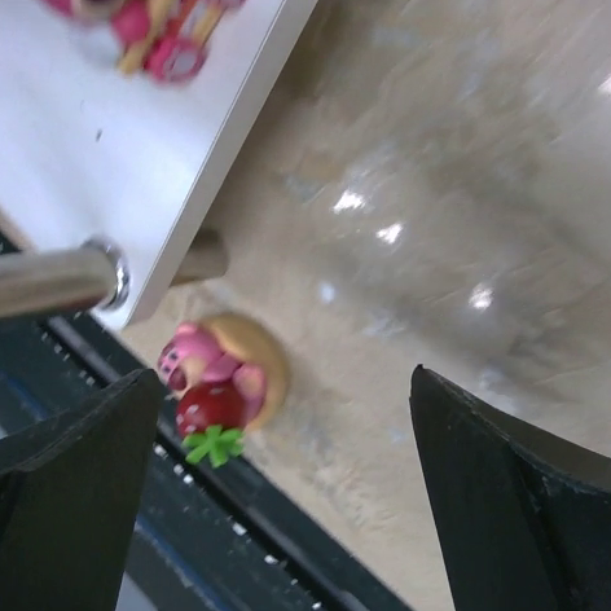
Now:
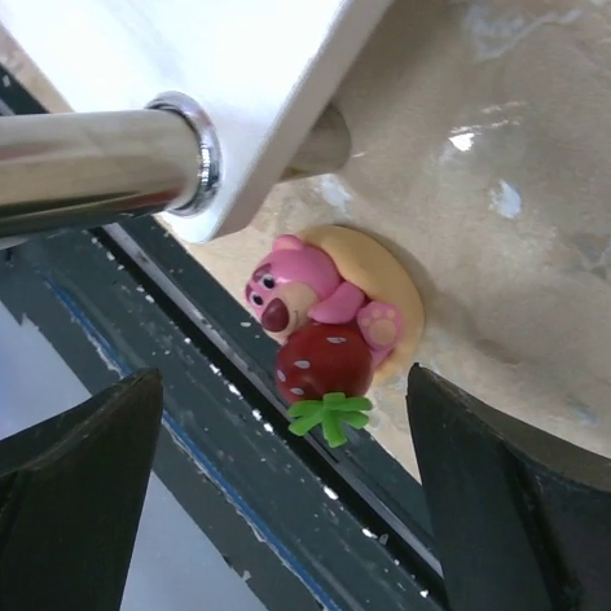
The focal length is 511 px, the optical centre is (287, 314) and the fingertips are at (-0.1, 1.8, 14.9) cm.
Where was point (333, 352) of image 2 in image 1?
[215, 399]
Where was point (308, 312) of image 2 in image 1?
[200, 374]
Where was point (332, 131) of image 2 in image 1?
[215, 248]
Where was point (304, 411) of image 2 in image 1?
[194, 442]
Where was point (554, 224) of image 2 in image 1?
[355, 305]
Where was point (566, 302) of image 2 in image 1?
[370, 355]
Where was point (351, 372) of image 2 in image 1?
[228, 412]
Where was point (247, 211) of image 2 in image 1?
[150, 306]
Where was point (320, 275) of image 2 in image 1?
[208, 348]
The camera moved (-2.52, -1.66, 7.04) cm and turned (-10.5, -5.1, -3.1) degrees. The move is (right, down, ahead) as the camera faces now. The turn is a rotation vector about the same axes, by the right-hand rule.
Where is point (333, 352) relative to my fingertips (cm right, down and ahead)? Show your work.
In image 1: (215, 399)
Lens distortion: small
Without the rotation = (215, 399) rotated by (10.5, 5.1, 3.1) degrees = (260, 302)
Shift in x = 260 - 333 = -73 px
Pixels from centre = 260 - 287 = -27 px
Depth = (focal length · move right - pixels from centre · move ahead) / shift = (511 · (-2.52) - (-27) · 7.04) / (-73) = (-1287.72 - (-190.08)) / (-73) = -1097.64 / (-73) = 15.0 cm
Right of the camera = (x - centre x) · depth / focal length = (333 - 287) · 15.0 / 511 = 1.4 cm
Down from the camera = (y - centre y) · depth / focal length = (352 - 314) · 15.0 / 511 = 1.1 cm
From the fingertips = (right, down, depth) - fingertips = (1.4, 1.1, 15.0) - (-0.1, 1.8, 14.9) = (1.5, -0.7, 0.1) cm
Between the fingers? maybe
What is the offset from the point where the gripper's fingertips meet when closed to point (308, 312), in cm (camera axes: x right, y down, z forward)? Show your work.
In image 1: (200, 374)
Lens distortion: small
Without the rotation = (200, 374) rotated by (10.5, 5.1, 3.1) degrees = (246, 276)
Shift in x = 246 - 308 = -62 px
Pixels from centre = 246 - 287 = -41 px
Depth = (focal length · move right - pixels from centre · move ahead) / shift = (511 · (-2.52) - (-41) · 7.04) / (-62) = (-1287.72 - (-288.64)) / (-62) = -999.08 / (-62) = 16.1 cm
Right of the camera = (x - centre x) · depth / focal length = (308 - 287) · 16.1 / 511 = 0.7 cm
Down from the camera = (y - centre y) · depth / focal length = (312 - 314) · 16.1 / 511 = -0.1 cm
From the fingertips = (right, down, depth) - fingertips = (0.7, -0.1, 16.1) - (-0.1, 1.8, 14.9) = (0.8, -1.9, 1.2) cm
Between the fingers? no
